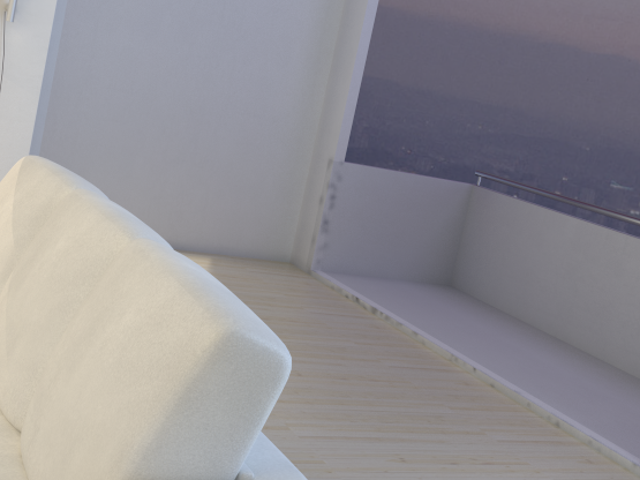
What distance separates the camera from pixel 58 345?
219cm

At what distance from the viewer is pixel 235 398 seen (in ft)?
5.70

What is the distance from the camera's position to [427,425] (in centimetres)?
415

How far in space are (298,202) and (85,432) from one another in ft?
17.0

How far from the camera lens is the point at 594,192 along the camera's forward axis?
9.32 meters

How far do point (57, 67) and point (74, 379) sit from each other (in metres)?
4.45

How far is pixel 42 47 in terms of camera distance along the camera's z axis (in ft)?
13.8

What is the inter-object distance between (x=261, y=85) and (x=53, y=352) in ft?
15.3

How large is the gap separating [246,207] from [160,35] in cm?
126

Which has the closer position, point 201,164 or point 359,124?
point 201,164

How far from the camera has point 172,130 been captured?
21.3 ft

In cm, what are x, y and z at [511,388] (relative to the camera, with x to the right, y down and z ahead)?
(91, 70, 485)

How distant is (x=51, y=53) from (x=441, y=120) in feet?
18.1

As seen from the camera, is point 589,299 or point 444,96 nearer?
point 589,299

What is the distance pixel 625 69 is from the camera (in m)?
9.14

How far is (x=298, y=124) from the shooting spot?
22.5 ft

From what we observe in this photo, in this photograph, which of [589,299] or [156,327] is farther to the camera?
[589,299]

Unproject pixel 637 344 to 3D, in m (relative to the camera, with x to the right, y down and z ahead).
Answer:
(1.77, 0.58, 5.65)

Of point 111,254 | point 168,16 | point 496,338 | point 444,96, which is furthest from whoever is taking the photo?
point 444,96

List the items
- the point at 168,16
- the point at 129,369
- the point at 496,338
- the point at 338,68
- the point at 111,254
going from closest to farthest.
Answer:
the point at 129,369 < the point at 111,254 < the point at 496,338 < the point at 168,16 < the point at 338,68

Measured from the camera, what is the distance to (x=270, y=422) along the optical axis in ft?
12.5

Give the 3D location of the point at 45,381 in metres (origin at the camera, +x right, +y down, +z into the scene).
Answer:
(-0.56, 0.29, 2.14)

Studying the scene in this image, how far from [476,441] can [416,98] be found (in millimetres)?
6277
